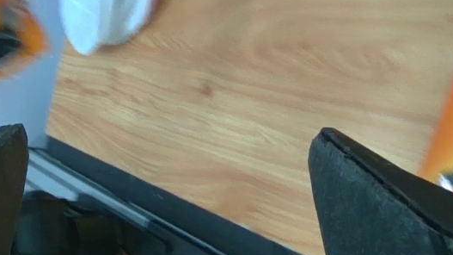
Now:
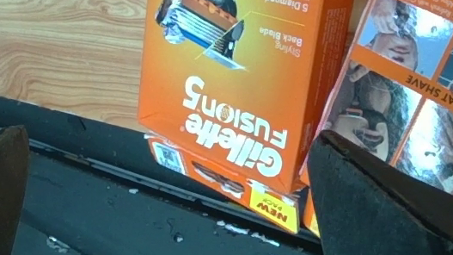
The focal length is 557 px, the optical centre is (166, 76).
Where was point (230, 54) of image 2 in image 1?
out of view
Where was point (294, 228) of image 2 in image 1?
out of view
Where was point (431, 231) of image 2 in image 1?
on the gripper
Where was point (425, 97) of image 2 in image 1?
out of view
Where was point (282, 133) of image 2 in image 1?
out of view
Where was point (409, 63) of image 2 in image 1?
out of view
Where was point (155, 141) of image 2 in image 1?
out of view
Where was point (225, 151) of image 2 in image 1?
out of view
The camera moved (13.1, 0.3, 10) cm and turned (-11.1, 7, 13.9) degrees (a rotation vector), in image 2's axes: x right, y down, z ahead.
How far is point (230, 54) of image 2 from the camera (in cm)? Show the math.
Same point in image 1: out of view, so can't triangulate
Depth by eye: about 25.7 cm
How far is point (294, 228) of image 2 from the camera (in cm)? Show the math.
Same point in image 1: out of view, so can't triangulate
Depth by eye: about 26.0 cm
